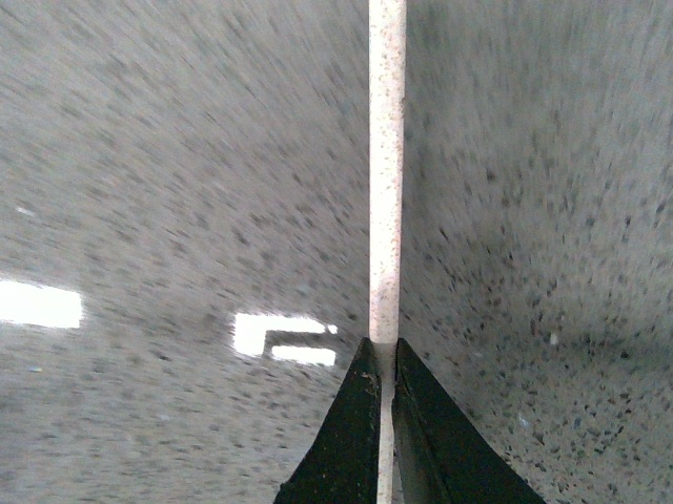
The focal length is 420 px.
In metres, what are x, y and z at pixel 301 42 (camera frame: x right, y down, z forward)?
(-0.011, -0.066, 0.129)

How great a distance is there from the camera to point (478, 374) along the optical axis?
128 millimetres

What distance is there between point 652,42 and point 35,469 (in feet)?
0.814

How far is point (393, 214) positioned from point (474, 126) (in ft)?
0.185

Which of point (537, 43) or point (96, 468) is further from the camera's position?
point (96, 468)

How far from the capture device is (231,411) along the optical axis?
142mm

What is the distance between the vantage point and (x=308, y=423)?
13.8cm

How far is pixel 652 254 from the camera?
118mm

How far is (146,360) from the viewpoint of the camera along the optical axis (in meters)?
0.146

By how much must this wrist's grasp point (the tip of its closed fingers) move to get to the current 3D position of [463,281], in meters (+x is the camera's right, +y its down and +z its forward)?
(0.030, -0.015, 0.027)

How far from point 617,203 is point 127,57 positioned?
0.524 ft

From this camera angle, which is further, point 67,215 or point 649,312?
point 67,215

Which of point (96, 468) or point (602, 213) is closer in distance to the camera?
point (602, 213)

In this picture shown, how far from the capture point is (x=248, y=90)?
0.133 m

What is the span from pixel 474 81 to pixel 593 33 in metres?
0.034

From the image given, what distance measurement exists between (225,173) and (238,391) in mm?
73

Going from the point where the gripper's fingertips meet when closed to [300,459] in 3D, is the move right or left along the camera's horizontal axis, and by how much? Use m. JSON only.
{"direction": "left", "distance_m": 0.020}

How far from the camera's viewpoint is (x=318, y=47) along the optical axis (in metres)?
0.128

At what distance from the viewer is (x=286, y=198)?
134 mm

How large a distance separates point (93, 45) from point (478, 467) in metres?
0.165

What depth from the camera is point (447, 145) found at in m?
0.124

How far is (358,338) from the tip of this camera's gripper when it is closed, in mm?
33

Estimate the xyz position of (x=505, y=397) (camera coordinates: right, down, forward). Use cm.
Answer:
(5.2, 4.3, 12.8)

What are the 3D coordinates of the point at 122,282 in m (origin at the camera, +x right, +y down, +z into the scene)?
(-0.075, 0.009, 0.145)

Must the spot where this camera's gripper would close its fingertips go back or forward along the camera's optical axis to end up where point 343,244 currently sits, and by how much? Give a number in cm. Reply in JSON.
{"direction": "forward", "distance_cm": 3.1}
